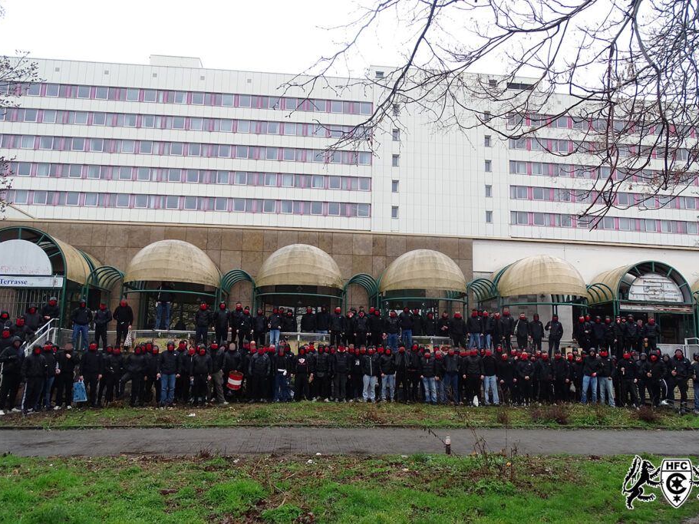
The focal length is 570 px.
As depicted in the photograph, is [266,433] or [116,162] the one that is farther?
[116,162]

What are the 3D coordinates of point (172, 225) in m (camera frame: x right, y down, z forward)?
(-8.16, -1.70, 26.52)

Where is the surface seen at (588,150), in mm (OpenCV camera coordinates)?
(2579, -1202, 6195)

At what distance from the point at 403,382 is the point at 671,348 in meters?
12.8

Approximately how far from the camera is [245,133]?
5002 centimetres

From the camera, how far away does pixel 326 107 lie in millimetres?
50357

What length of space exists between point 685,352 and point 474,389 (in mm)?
11407

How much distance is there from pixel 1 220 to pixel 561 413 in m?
23.5

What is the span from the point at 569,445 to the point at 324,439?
16.3ft

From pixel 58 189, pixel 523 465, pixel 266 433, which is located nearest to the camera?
pixel 523 465

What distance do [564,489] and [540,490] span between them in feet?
1.14

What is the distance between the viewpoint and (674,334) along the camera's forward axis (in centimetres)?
2993

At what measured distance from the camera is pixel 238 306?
1971 centimetres

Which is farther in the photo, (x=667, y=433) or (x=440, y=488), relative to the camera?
(x=667, y=433)

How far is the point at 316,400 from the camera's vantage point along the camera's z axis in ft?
53.4

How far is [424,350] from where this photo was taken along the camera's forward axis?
1705cm

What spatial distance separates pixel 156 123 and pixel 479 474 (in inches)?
1869

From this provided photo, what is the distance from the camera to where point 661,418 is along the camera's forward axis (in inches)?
584

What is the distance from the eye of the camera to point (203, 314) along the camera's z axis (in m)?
19.1

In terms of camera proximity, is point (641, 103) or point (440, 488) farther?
point (440, 488)

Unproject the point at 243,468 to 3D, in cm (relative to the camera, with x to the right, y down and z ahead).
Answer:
(-160, 312, 869)

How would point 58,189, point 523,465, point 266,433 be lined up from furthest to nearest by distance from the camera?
point 58,189 > point 266,433 > point 523,465

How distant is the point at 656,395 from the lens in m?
17.4
